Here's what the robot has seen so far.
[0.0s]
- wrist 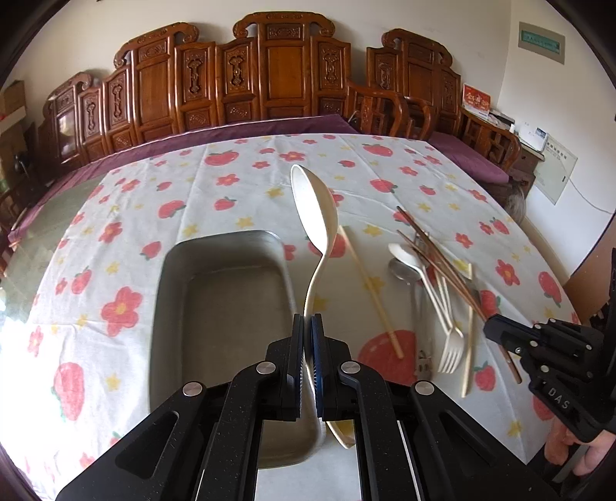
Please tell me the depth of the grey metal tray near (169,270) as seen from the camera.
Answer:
approximately 20.8 centimetres
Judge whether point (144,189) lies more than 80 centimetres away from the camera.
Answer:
no
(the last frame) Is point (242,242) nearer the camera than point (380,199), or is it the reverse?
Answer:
point (242,242)
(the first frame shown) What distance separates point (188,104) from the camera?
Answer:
approximately 89.4 centimetres
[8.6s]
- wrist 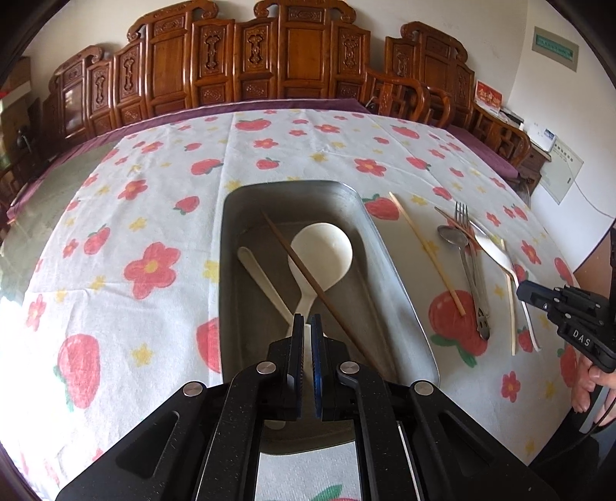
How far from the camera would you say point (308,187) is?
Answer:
approximately 21.9 centimetres
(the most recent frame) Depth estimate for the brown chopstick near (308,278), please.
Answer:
approximately 19.2 centimetres
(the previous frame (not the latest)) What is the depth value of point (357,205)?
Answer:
approximately 36.3 centimetres
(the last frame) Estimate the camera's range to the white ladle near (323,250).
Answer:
approximately 20.6 centimetres
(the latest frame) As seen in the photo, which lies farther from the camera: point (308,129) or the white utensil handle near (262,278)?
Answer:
point (308,129)
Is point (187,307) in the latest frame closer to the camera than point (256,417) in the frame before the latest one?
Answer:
no
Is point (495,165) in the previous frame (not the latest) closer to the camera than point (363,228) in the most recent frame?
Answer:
no
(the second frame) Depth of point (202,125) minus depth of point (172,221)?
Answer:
approximately 19.7 centimetres
